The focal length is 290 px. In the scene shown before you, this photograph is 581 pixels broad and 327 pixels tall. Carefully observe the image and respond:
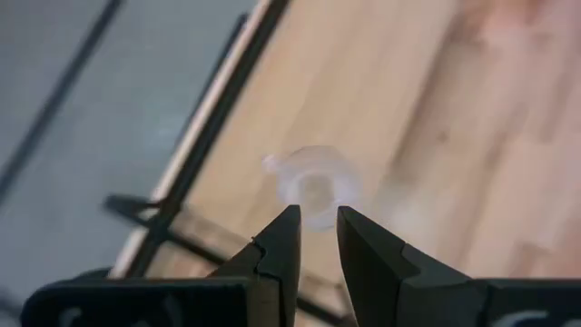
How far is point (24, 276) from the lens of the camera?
1234 millimetres

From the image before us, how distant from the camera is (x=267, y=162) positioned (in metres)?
0.346

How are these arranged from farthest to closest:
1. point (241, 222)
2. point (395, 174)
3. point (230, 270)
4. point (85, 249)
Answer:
point (85, 249)
point (395, 174)
point (241, 222)
point (230, 270)

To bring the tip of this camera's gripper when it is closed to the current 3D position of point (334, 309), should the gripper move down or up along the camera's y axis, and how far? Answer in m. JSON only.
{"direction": "down", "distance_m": 0.154}

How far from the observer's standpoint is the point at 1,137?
1351mm

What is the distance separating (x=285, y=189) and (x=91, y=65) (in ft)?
4.925

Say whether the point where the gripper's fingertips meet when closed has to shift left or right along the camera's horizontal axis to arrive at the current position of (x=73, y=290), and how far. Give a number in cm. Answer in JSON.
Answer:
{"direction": "left", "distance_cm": 3.6}

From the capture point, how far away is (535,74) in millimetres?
394

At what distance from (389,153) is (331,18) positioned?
18.9 centimetres

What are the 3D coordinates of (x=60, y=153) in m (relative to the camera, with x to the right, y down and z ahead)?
(-1.055, -0.056, 1.318)

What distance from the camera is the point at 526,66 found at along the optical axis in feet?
1.303

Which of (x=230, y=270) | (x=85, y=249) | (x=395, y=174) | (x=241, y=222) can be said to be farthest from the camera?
(x=85, y=249)

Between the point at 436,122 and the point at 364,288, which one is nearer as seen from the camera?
the point at 364,288

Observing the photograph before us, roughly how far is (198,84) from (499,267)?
1.286m

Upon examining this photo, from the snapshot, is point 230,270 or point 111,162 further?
point 111,162

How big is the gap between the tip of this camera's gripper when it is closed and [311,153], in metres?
0.238

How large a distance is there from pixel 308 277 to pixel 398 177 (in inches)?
6.71

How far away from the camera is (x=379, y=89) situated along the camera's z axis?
1.168 ft

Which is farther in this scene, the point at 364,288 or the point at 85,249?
the point at 85,249

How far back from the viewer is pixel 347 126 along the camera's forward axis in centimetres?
34.9

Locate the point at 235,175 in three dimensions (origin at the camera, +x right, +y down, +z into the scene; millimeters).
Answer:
(-68, 11, 346)

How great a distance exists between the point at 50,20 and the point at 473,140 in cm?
191.1

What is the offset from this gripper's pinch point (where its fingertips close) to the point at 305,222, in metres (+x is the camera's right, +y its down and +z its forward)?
(0.004, 0.044, 0.221)

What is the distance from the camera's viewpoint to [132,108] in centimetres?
133.2

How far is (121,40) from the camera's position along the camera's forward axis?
4.581ft

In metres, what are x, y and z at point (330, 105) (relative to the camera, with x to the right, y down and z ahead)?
(0.045, -0.073, 0.355)

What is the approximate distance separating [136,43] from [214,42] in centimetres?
38.2
